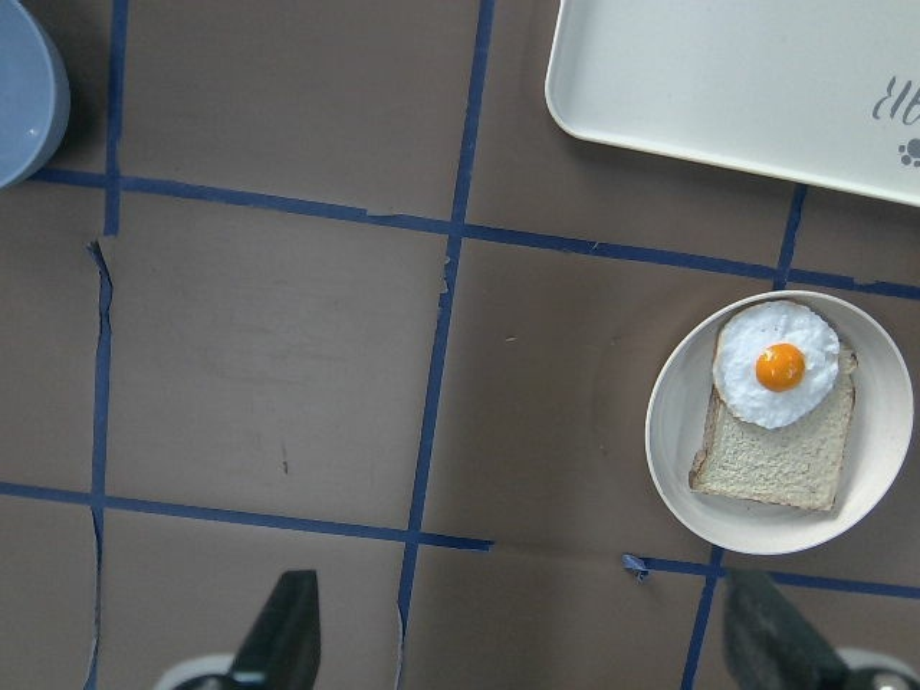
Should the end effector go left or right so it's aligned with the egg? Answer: Right.
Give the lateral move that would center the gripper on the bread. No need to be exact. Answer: Right: 228 millimeters.
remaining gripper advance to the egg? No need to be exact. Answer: Approximately 306 millimeters.
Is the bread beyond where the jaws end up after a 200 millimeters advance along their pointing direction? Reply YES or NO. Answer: YES.
